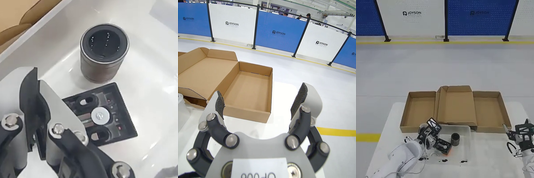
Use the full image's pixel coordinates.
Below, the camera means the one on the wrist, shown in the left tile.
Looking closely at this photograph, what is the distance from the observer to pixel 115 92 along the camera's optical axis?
20.3 cm

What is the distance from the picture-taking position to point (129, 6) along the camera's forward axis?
0.249 metres

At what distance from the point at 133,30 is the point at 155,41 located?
3.4 cm

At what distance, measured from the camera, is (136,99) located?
10.26 inches

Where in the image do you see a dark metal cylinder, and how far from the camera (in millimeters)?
(104, 54), 201 millimeters

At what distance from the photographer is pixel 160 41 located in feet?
0.889

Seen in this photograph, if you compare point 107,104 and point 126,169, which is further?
point 107,104

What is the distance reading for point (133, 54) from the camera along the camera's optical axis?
0.277 meters

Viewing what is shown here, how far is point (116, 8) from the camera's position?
0.857ft

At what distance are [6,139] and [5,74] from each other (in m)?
0.129

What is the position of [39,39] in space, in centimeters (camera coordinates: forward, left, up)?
(19.6, 5.5, 5.6)

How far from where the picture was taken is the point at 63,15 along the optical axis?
0.199 meters

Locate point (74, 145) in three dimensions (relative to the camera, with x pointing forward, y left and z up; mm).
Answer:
(87, 7, -27)

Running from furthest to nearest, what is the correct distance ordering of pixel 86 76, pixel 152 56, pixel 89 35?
pixel 152 56, pixel 86 76, pixel 89 35

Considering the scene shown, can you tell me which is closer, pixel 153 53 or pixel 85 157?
pixel 85 157

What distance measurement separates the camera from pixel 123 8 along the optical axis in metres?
0.257

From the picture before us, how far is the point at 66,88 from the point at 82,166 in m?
0.185

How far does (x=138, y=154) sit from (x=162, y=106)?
69 mm
